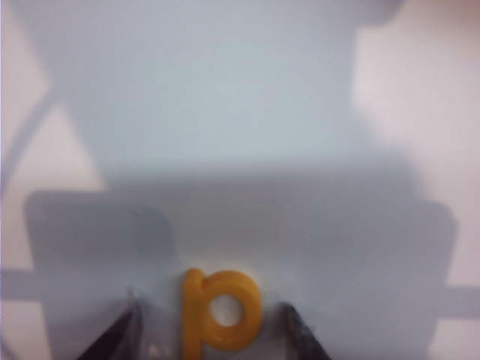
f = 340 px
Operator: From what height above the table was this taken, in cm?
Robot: 8.8 cm
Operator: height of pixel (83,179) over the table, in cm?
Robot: 0.0 cm
